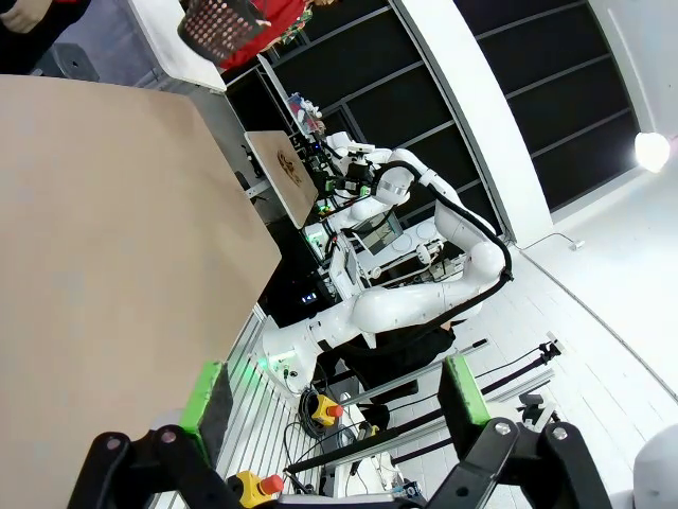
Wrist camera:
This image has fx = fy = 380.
[request] The spot at (76, 269): less than 0.6ft from camera? True or false?
[reply] false
[request] What is the direct line distance between the spot at (627, 463) and the spot at (492, 356), in feet?
[reply] 5.5ft
[request] Can you tell me which is farther away, the spot at (627, 463) or the spot at (545, 196)?
[reply] the spot at (545, 196)
[request] Now determine: the spot at (492, 356) or the spot at (201, 479), which is farther from the camera?
[reply] the spot at (492, 356)
[request] The spot at (367, 469) is less than 6ft from camera, true? True or false?
[reply] true
[request] Measure the straight-line distance from the spot at (545, 196) to the spot at (367, 469). Measure in feet.
[reply] 14.7ft
[request] The spot at (530, 24) — depth, in feet?
[reply] 12.1ft
